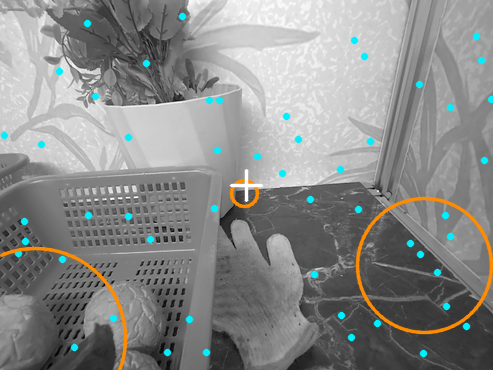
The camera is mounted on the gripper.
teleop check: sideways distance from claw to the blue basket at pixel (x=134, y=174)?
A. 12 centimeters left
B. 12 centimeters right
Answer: A
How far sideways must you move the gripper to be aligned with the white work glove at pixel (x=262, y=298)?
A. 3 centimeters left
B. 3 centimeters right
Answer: B
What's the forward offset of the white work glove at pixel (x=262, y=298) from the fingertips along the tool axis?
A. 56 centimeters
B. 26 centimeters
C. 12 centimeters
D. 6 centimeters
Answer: C
